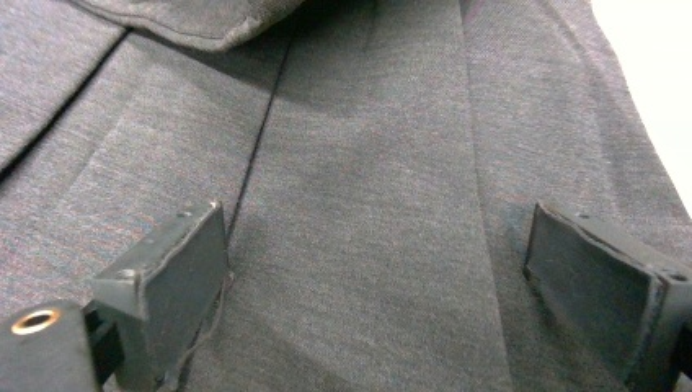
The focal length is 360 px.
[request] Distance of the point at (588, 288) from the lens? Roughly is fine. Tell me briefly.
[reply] It's roughly 71 millimetres from the lens.
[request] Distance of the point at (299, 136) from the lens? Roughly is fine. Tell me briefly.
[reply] It's roughly 104 millimetres from the lens.
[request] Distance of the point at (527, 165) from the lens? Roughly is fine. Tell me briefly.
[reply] It's roughly 100 millimetres from the lens.
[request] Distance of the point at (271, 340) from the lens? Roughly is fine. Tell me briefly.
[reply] It's roughly 81 millimetres from the lens.
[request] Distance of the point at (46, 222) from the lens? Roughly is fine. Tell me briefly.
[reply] It's roughly 90 millimetres from the lens.
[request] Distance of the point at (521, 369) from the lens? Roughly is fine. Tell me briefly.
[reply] It's roughly 81 millimetres from the lens.
